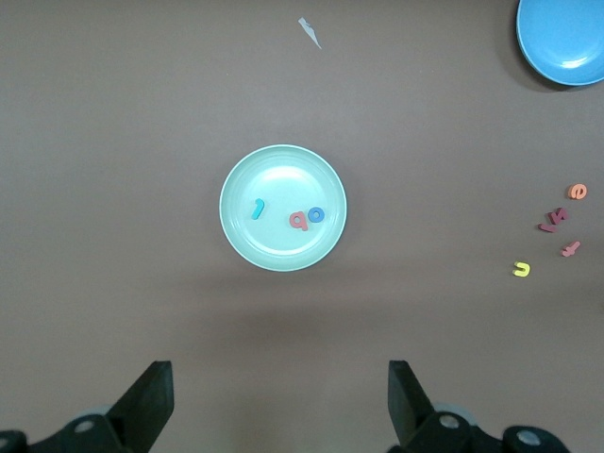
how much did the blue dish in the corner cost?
can't tell from the photo

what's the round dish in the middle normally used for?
serving or holding food

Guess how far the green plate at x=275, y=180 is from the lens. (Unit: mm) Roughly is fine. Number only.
583

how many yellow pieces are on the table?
just one

